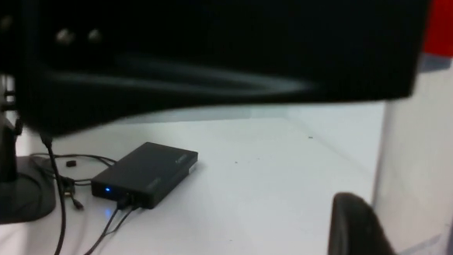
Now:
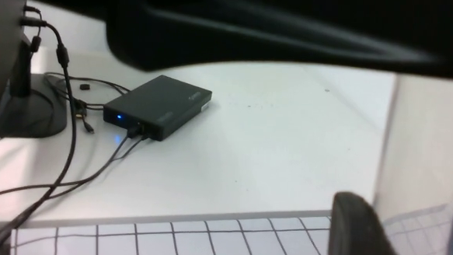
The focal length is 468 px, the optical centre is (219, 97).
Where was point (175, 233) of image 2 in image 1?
out of view
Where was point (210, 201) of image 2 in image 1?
out of view
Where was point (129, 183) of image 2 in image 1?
out of view
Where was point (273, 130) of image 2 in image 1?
[262, 184]
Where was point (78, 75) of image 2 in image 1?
[64, 152]
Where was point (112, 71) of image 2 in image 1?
[98, 144]
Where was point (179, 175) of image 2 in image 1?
[173, 241]
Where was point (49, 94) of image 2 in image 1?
[36, 175]
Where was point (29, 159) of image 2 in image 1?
[21, 245]
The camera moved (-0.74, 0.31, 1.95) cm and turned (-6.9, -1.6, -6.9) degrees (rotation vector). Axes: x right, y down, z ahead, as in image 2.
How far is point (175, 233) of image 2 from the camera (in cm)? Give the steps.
Same point in image 1: out of view, so can't triangulate
Estimated depth ≈ 48.3 cm
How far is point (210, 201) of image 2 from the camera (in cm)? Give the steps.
Same point in image 1: out of view, so can't triangulate
Estimated depth ≈ 54.6 cm
